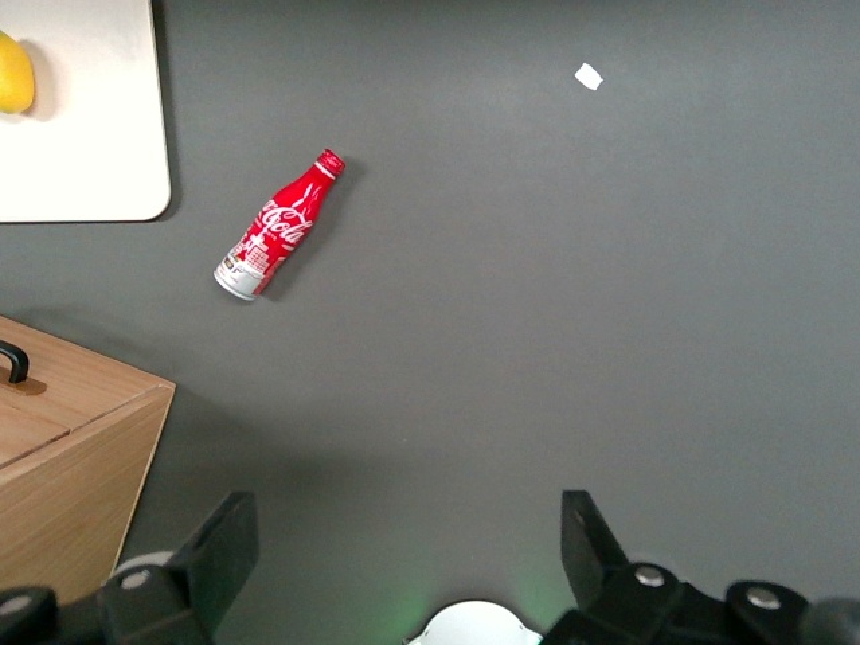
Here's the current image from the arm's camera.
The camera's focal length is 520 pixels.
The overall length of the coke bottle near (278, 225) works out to 18.9 centimetres.
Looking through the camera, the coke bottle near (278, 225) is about 54.6 centimetres away.
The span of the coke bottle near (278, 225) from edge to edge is 5.2 centimetres.
